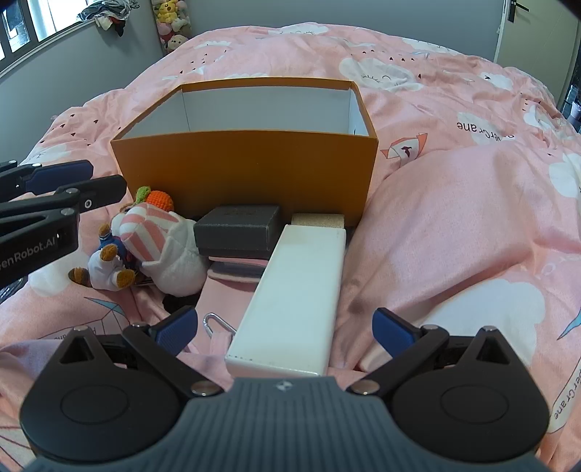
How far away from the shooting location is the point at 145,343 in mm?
74

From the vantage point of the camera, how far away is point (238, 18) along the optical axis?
4.922ft

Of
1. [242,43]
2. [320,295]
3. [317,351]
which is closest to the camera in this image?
[317,351]

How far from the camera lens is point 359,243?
0.929 feet

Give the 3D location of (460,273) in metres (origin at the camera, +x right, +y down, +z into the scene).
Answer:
(0.143, 0.023, 0.190)

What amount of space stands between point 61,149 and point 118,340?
53.3 centimetres

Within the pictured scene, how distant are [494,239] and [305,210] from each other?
0.21 m

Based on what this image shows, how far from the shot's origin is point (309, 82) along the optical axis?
1.268ft

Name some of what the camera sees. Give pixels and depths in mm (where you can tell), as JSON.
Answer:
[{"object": "metal clip", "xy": [218, 323], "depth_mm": 231}, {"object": "orange crochet toy", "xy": [160, 199]}, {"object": "small bear doll", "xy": [107, 269], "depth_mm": 230}, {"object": "striped pink-and-white plush", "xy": [160, 247], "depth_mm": 239}, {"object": "open orange box", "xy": [246, 170], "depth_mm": 283}, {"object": "quilt", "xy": [454, 218], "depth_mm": 221}]

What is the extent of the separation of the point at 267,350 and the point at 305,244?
0.11 metres

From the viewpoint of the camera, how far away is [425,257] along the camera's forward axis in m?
0.22

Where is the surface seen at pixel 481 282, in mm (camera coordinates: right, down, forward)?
(166, 32, 187)

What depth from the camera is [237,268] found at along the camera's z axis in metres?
0.27

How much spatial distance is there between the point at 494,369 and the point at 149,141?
12.80 inches

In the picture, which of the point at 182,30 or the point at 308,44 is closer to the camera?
the point at 308,44

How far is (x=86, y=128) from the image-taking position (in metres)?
0.49

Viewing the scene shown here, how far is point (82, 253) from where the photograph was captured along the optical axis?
246 millimetres

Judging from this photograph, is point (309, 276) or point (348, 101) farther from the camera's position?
point (348, 101)
